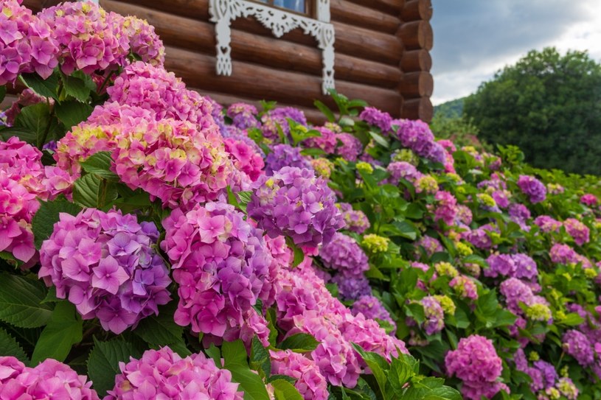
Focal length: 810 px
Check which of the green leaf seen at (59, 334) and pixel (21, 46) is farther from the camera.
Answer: pixel (21, 46)
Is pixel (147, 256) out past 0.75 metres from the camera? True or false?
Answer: true
